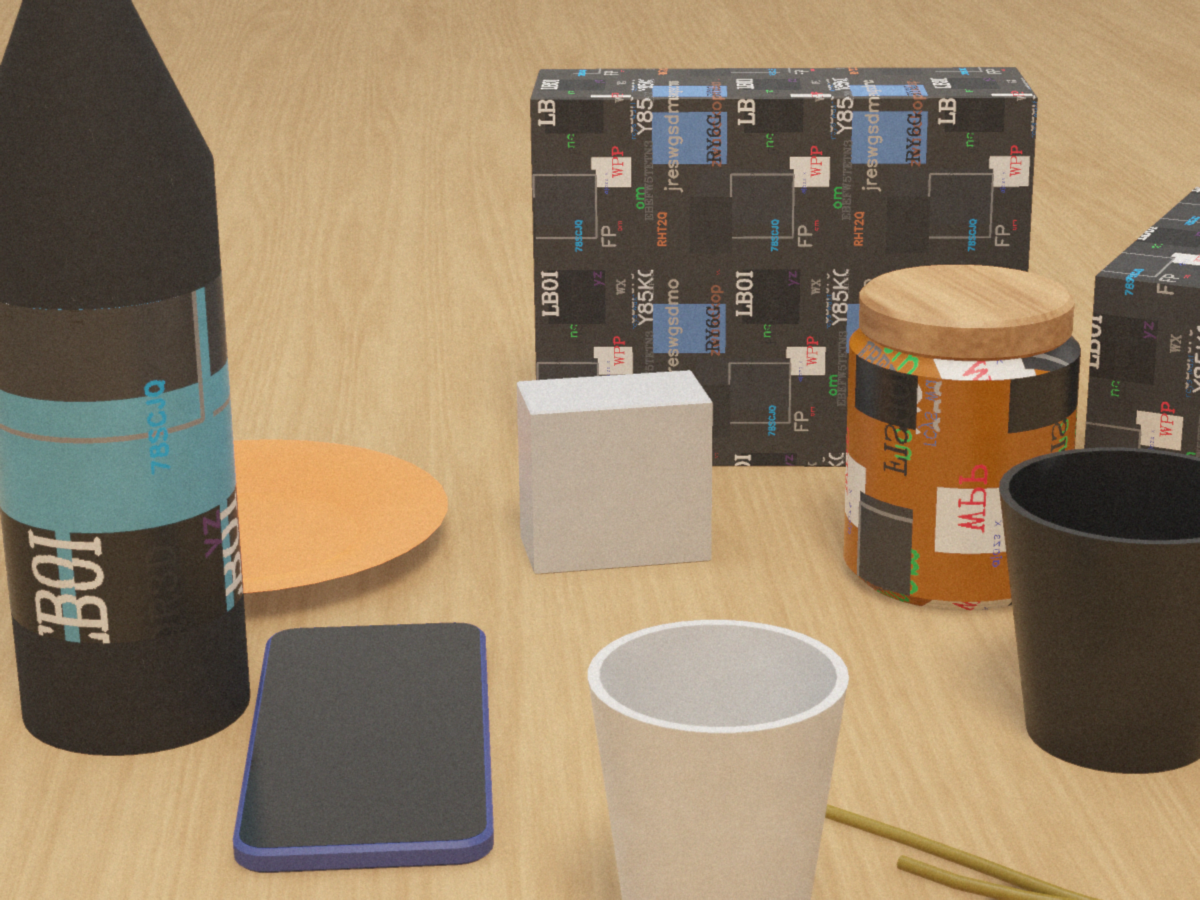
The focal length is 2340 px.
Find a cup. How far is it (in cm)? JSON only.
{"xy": [1107, 605], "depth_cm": 70.8}
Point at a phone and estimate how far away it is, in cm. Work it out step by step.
Pixel: (368, 751)
Endpoints: (247, 751), (489, 742)
Size in pixels = sqrt((489 - 247)^2 + (751 - 742)^2) = 242 px
Physical size: about 7.6 cm
Depth = focal length * physical size / size in pixels = 2340 * 7.6 / 242 = 73.5 cm
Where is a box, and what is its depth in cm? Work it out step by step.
Pixel: (761, 225)
Endpoints: (533, 268), (1028, 266)
Size in pixels = sqrt((1028 - 533)^2 + (268 - 266)^2) = 495 px
Physical size: about 20.5 cm
Depth = focal length * physical size / size in pixels = 2340 * 20.5 / 495 = 96.9 cm
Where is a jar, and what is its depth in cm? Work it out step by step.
Pixel: (950, 424)
Endpoints: (956, 609), (967, 265)
Size in pixels = sqrt((967 - 956)^2 + (609 - 265)^2) = 344 px
Physical size: about 13.0 cm
Depth = focal length * physical size / size in pixels = 2340 * 13.0 / 344 = 88.4 cm
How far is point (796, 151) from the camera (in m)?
0.951
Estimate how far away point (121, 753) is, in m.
0.754
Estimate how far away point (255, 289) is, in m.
1.266
